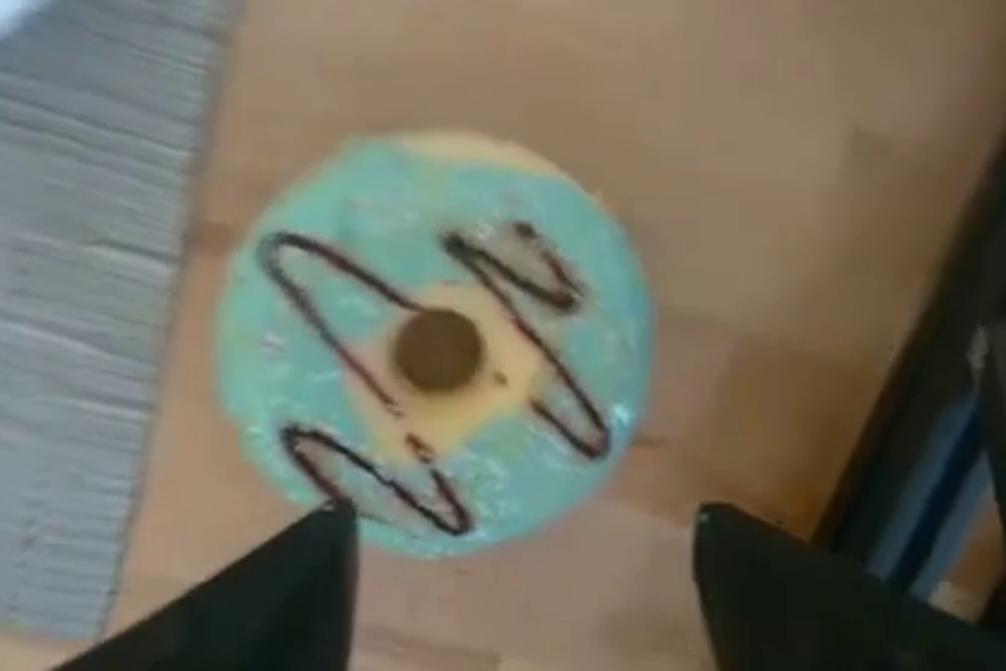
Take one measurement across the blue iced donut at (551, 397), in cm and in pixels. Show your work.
True size ≈ 9.6 cm
Edges: (250, 237), (626, 444)
Size in the image = sqrt((626 - 250)^2 + (444 - 237)^2) = 429 px
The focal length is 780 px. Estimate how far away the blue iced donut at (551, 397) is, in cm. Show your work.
Distance from the camera = focal length * true size / size in the image = 780 * 9.6 / 429 = 17.5 cm
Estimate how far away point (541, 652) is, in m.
0.202
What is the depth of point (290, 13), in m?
0.151
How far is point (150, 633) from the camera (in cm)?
6.4
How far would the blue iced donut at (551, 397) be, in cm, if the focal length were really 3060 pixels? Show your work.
Distance from the camera = focal length * true size / size in the image = 3060 * 9.6 / 429 = 68.5 cm
